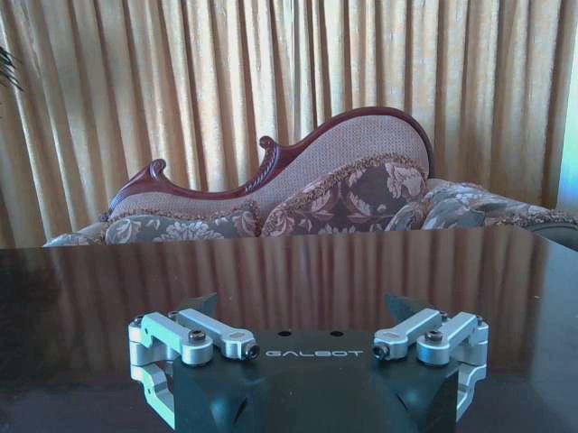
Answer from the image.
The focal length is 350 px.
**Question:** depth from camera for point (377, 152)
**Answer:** Roughly 1633 millimeters.

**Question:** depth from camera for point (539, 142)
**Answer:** Roughly 2181 millimeters.

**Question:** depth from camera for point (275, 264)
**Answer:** Roughly 483 millimeters.

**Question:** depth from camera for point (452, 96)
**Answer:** Roughly 2170 millimeters.

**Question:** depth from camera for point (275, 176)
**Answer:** Roughly 1765 millimeters.

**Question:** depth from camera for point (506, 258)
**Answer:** Roughly 460 millimeters.

